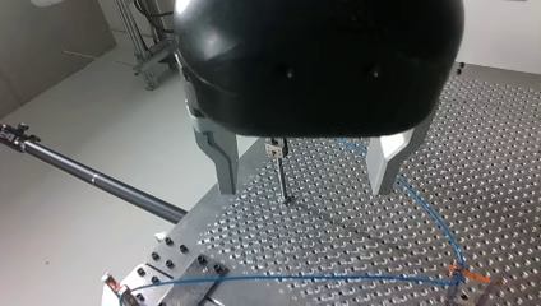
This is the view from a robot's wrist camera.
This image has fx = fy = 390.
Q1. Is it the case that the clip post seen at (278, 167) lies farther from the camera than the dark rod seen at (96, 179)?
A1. no

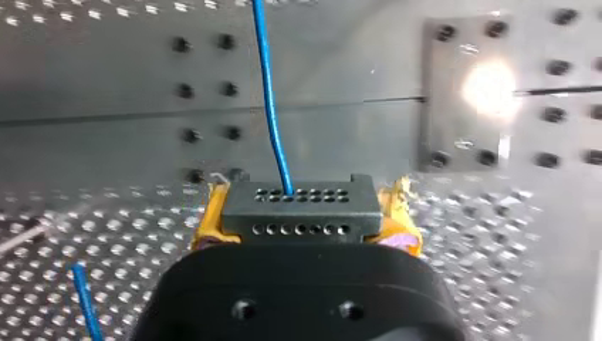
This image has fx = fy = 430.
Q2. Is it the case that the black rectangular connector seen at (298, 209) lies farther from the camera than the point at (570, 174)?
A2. no

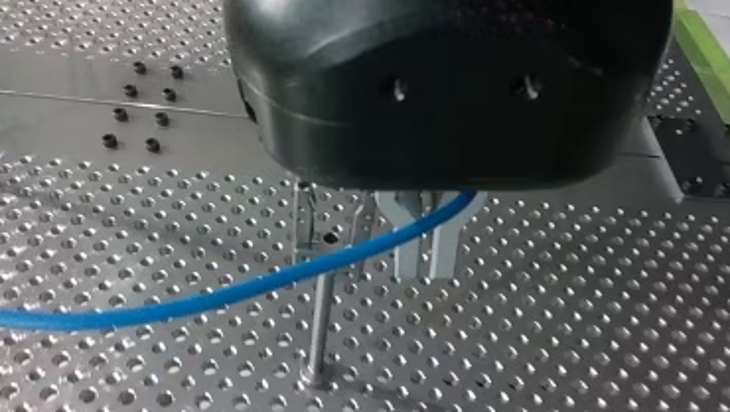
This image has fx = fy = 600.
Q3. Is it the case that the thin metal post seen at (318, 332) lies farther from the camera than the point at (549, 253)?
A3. no

